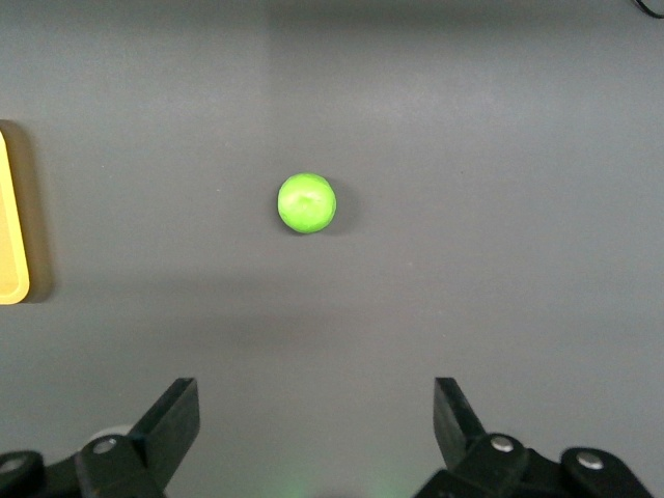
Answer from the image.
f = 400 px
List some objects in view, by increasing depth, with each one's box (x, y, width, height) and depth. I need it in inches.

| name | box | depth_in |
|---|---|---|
| green ball | [278, 172, 58, 61] | 19.6 |
| yellow plastic tray | [0, 132, 29, 173] | 23.2 |

